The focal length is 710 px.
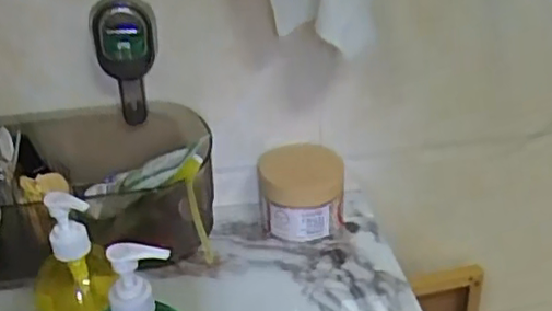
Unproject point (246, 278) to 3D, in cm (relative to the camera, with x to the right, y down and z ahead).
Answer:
(-3.1, 13.0, 74.9)

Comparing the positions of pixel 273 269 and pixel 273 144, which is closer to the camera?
pixel 273 269

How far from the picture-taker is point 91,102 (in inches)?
31.62

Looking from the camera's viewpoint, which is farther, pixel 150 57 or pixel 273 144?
pixel 273 144

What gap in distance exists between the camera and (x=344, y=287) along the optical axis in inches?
28.67

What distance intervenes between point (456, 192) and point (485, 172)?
0.151 ft

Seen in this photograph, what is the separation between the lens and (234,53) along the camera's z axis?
2.795 ft

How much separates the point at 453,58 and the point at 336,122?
0.502 feet

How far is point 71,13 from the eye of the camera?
0.763 m

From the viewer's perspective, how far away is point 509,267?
1004 millimetres

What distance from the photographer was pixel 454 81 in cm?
85.6

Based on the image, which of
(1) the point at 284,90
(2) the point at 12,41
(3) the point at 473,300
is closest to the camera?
(2) the point at 12,41

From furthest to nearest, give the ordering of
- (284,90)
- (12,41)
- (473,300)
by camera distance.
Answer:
(473,300) → (284,90) → (12,41)

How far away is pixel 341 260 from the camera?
0.778 m

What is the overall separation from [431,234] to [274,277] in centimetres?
29.9

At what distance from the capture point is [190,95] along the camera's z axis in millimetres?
852

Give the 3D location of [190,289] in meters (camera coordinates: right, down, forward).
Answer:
(-0.089, 0.141, 0.744)

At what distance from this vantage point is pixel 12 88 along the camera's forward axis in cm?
77.9

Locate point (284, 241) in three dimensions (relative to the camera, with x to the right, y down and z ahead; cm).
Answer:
(1.0, 9.8, 80.9)

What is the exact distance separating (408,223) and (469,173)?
106 millimetres

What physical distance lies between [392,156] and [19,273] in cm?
44.4

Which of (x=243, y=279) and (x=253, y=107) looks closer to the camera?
(x=243, y=279)

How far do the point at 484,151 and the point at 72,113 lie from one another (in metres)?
0.495
